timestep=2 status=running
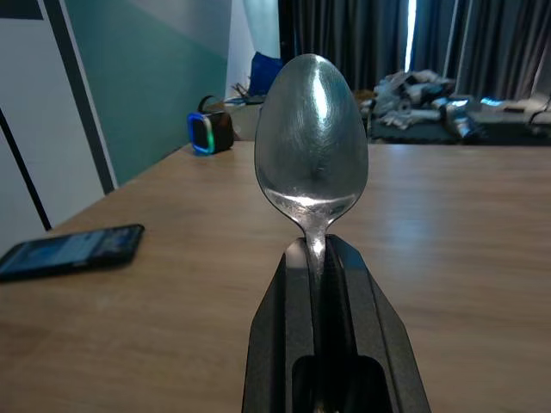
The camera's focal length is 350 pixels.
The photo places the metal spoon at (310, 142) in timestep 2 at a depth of 121 millimetres.
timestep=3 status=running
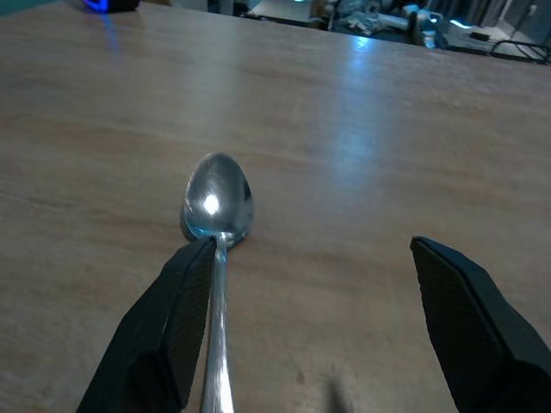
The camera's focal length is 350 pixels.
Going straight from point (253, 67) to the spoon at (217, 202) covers 242 millimetres.
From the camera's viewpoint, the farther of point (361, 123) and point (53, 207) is point (361, 123).
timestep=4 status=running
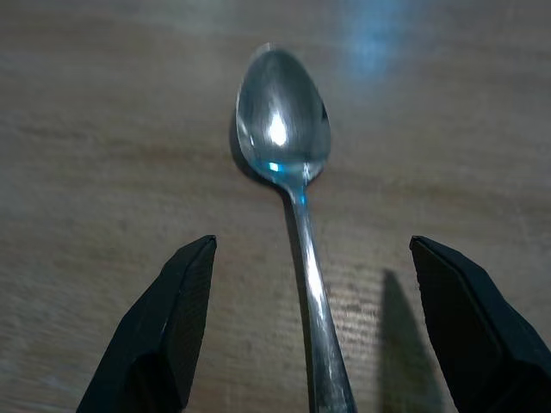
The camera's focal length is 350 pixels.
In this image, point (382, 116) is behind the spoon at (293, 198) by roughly 32 millimetres.
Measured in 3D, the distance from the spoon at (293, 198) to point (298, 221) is 10 millimetres.
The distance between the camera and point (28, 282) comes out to 111 millimetres.
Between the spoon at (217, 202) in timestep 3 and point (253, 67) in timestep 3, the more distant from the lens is point (253, 67) in timestep 3.
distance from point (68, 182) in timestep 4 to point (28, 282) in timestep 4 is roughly 39 millimetres
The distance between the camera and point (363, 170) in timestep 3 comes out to 251 millimetres.
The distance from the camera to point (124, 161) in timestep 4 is 139 millimetres.
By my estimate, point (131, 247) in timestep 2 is 376 millimetres from the camera.
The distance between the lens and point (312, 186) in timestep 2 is 122 millimetres.
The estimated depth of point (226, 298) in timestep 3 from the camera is 162 millimetres.
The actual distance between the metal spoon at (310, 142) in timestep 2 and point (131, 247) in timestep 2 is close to 314 millimetres.
